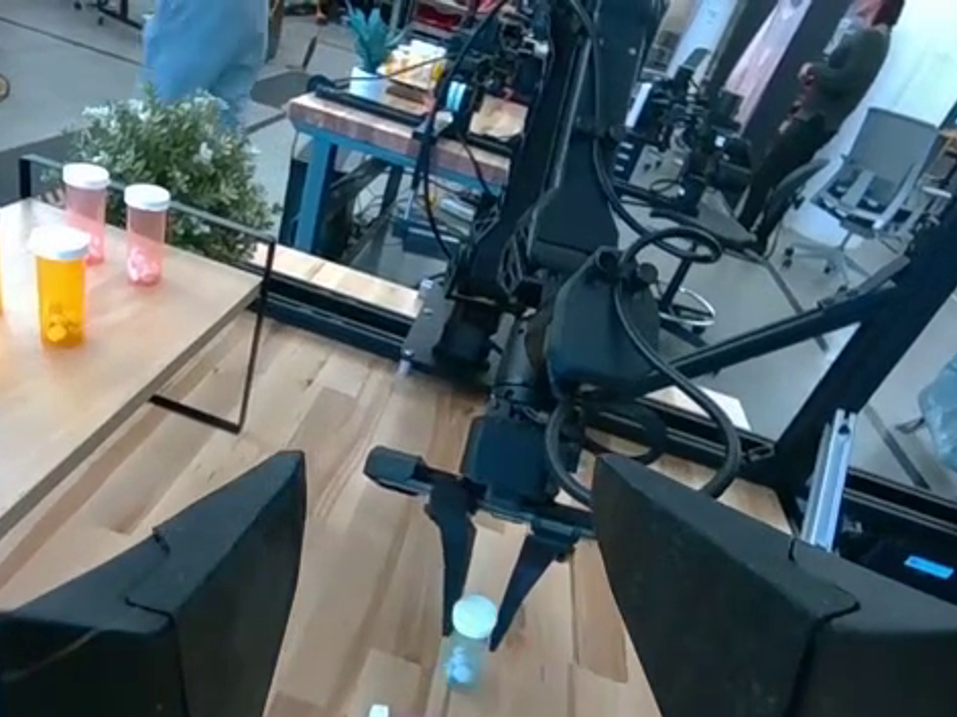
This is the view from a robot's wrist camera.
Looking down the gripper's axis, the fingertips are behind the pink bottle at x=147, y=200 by 12.6 in.
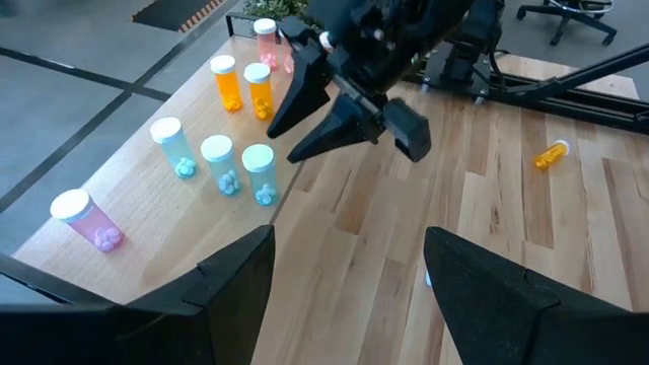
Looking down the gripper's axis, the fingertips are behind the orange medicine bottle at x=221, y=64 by 11.0 in.
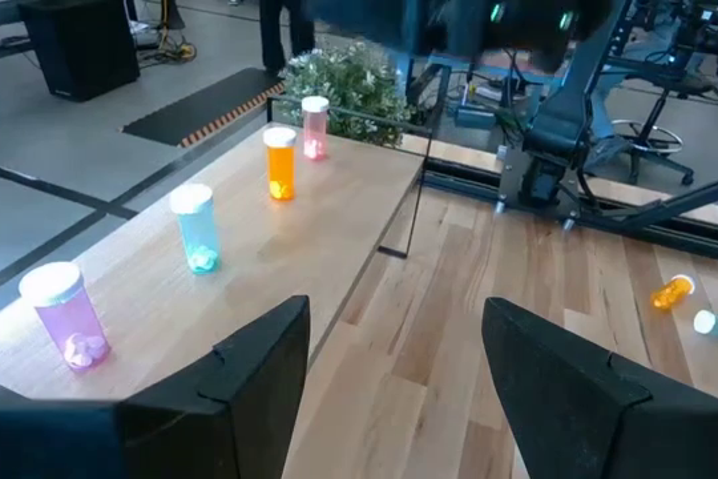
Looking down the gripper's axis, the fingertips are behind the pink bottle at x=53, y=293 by 3.6 in.
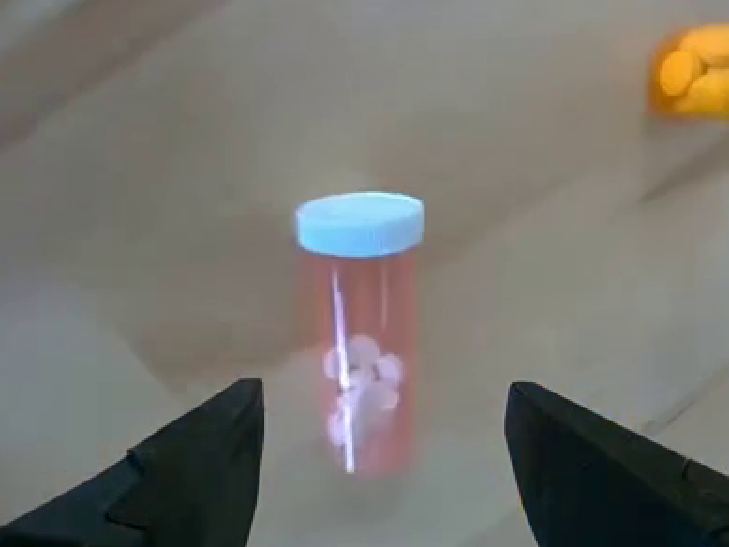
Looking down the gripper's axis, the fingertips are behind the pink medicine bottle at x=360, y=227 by 1.1 in.
